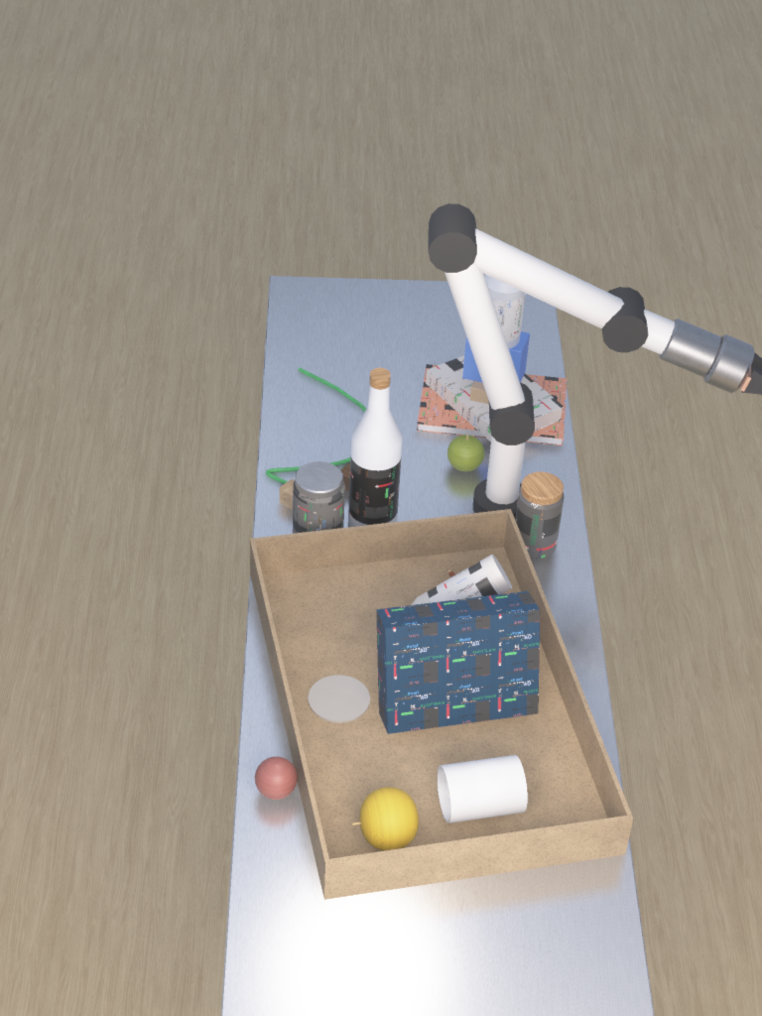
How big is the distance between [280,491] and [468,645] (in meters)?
0.522

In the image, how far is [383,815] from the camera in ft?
7.478

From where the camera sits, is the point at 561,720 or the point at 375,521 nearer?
the point at 561,720

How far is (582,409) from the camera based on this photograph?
457.3 centimetres

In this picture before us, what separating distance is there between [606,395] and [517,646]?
2263 millimetres

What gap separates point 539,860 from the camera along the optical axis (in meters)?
2.314

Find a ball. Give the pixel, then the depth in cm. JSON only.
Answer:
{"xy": [276, 778], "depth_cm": 235.2}

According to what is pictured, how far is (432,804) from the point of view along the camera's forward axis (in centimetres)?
239.0

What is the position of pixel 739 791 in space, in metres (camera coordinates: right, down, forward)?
(0.730, 0.577, 3.659)

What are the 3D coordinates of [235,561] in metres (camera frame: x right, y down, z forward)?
(-0.332, 0.121, 4.102)

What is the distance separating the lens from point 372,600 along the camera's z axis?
2.672 meters

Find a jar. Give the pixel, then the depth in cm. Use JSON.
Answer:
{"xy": [317, 498], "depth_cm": 267.8}

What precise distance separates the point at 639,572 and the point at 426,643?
5.905 ft

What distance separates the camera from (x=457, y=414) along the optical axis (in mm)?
2993

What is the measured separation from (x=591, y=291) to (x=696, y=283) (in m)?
2.508

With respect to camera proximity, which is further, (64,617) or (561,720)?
(64,617)

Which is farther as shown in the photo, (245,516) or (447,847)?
(245,516)

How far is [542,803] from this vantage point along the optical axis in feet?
7.873

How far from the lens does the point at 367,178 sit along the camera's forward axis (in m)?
5.358
